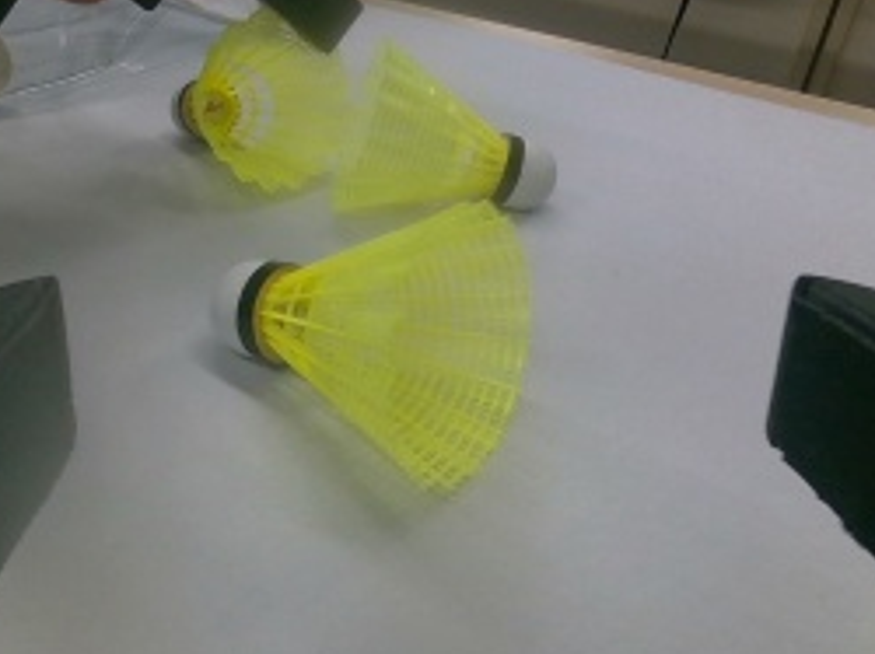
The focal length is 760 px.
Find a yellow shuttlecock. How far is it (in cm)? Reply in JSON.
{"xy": [421, 330], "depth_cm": 19.6}
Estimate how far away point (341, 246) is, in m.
0.26
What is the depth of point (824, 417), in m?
0.08
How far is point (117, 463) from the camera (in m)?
0.18
